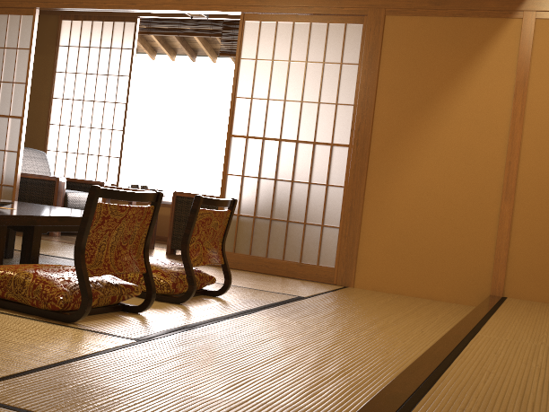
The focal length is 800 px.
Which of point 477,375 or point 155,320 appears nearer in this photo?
point 477,375

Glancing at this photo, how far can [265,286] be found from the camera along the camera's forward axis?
5.08 metres

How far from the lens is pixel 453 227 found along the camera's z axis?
544 centimetres

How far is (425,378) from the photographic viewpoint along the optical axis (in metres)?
2.41

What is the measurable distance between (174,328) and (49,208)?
1762 mm

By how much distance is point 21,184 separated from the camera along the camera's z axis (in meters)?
7.08

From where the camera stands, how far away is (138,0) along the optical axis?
20.7 feet

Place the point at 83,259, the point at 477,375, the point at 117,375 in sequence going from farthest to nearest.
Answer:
the point at 83,259 > the point at 477,375 > the point at 117,375

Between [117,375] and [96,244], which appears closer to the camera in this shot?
[117,375]

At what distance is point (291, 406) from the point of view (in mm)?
2256

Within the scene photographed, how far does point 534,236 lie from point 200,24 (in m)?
4.24

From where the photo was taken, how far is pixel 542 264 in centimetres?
525

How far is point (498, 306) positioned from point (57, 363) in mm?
3006

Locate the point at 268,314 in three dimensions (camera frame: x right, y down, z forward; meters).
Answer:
(-0.03, 0.54, 3.93)

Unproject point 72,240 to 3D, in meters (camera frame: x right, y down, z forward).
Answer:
(-1.75, 0.30, 6.83)

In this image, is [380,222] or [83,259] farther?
[380,222]

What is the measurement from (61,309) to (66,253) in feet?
8.72

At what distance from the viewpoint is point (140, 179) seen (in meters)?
15.1

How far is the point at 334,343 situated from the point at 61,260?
247 centimetres

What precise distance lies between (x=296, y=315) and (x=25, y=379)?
1.98 m

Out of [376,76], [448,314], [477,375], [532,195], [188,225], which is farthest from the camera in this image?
[376,76]

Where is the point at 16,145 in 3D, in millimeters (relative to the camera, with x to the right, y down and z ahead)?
(-3311, -772, 10075)

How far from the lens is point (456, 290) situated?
17.8ft
